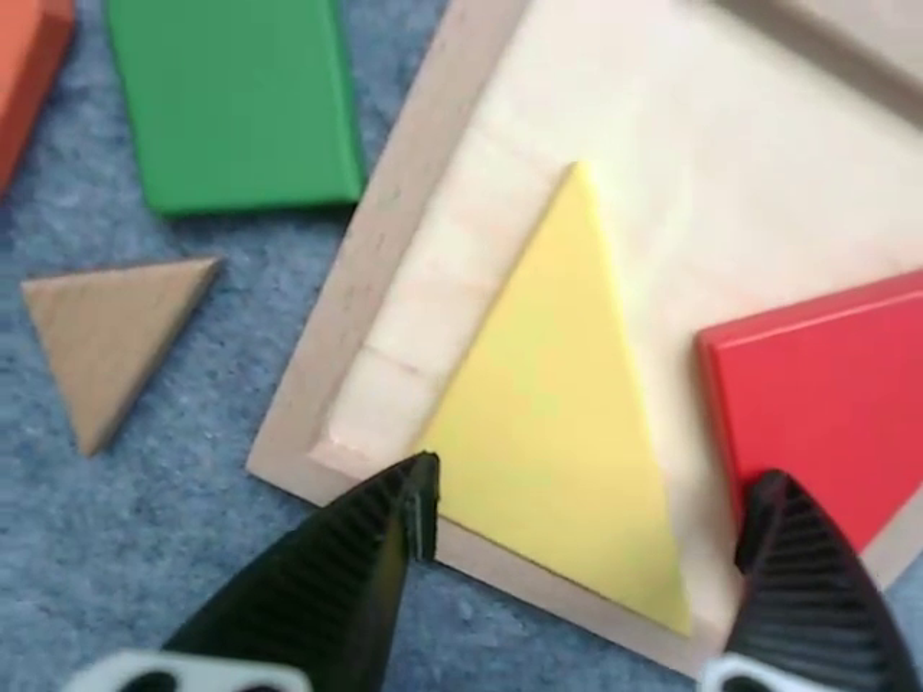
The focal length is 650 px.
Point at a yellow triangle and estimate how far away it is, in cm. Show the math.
Pixel: (555, 420)
Edge pixels: (417, 446), (641, 397)
Span in pixels = √((641 - 417)² + (446 - 397)²) = 229 px
Physical span ≈ 4.3 cm
Depth = focal length × physical span / span in pixels = 650 × 4.3 / 229 = 12.2 cm
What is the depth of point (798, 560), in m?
0.091
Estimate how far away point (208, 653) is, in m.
0.075
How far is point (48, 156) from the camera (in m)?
0.112
